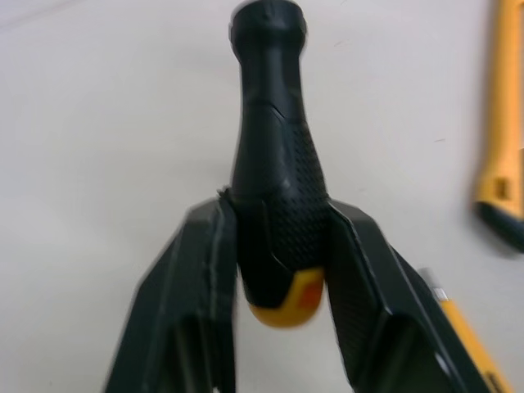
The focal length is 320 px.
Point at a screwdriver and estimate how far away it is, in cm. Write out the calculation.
Position in the image: (274, 156)
Opposite edges: (233, 169), (317, 158)
Size in pixels = sqrt((317 - 233)**2 + (169 - 158)**2) = 85 px
Actual size ~ 2.2 cm
Distance = focal length * actual size / size in pixels = 320 * 2.2 / 85 = 8.3 cm
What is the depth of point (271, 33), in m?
0.083
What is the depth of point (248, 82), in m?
0.086
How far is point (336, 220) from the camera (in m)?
0.075
